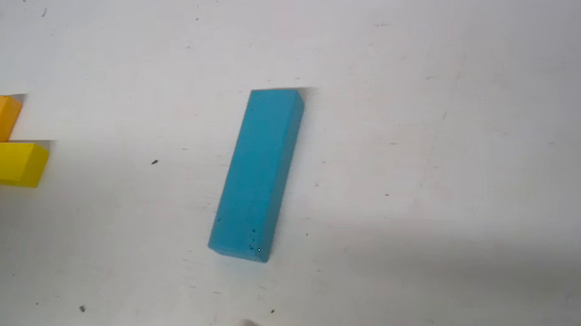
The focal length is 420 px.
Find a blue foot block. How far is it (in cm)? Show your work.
Pixel: (249, 205)
Edges: (237, 257), (276, 88)
Size in pixels = √((276 - 237)² + (257 - 88)²) = 173 px
Actual size ≈ 9.1 cm
Distance from the camera = focal length · actual size / size in pixels = 420 · 9.1 / 173 = 22.1 cm
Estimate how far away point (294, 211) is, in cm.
22.0
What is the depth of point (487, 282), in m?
0.172
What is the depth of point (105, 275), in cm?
26.0
